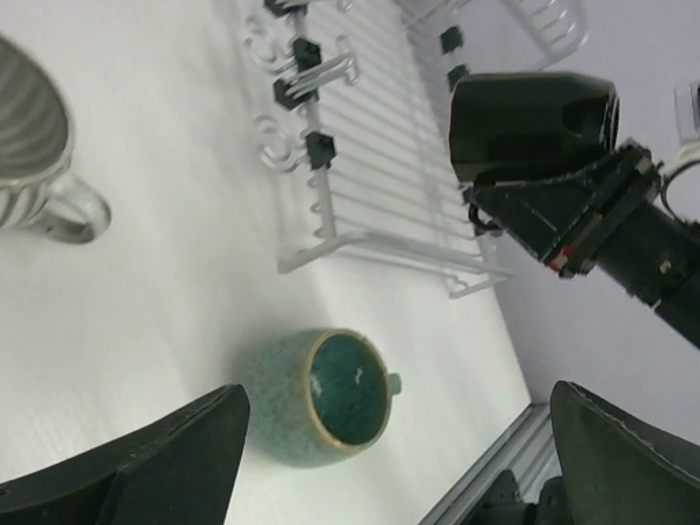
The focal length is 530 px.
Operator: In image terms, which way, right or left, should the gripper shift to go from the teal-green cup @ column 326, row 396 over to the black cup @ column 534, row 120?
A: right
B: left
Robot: A: right
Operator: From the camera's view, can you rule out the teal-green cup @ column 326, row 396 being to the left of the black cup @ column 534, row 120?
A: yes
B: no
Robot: B: no
